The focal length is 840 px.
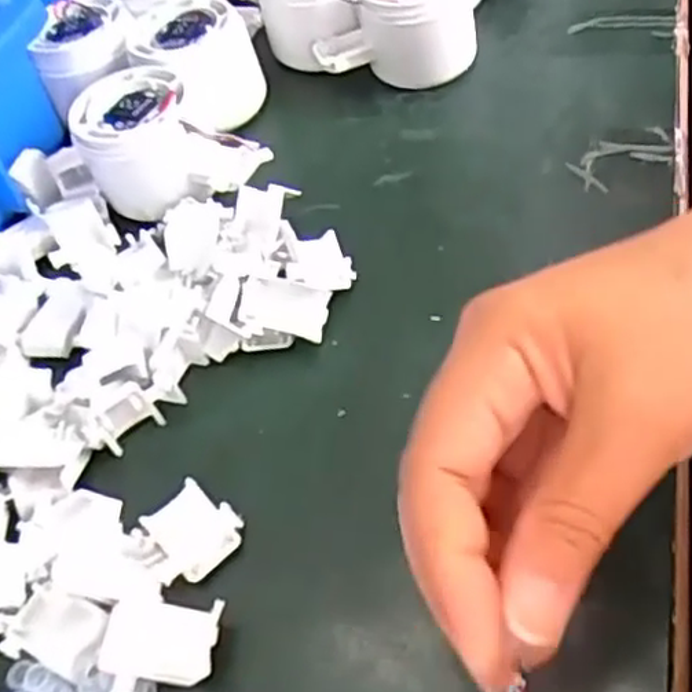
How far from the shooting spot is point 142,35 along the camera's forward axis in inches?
16.63

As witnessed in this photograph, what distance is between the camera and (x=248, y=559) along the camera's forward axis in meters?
0.29

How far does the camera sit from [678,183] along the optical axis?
0.35m

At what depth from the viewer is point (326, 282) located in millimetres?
349

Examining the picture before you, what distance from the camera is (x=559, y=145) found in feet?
1.26

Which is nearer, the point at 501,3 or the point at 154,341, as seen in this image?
the point at 154,341

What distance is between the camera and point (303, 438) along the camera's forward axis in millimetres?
322

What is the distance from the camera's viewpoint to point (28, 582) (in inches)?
11.79

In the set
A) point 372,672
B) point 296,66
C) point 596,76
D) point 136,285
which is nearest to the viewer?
point 372,672

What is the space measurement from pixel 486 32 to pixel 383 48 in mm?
77

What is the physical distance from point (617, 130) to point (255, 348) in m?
0.20

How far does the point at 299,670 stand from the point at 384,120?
0.867 ft

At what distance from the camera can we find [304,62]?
0.45m

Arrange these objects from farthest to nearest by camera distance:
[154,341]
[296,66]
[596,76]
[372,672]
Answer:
[296,66], [596,76], [154,341], [372,672]

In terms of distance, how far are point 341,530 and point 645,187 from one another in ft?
0.65

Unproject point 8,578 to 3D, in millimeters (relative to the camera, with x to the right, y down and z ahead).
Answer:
(-110, 76, 302)

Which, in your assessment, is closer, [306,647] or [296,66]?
[306,647]

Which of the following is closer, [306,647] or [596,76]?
[306,647]

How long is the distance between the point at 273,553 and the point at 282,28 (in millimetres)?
280

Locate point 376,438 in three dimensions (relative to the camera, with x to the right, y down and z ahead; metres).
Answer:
(0.012, 0.033, 0.313)

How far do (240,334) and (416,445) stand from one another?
0.489 feet

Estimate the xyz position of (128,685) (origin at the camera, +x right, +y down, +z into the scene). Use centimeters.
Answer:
(-6.3, 9.9, 26.8)

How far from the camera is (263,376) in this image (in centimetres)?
34.1
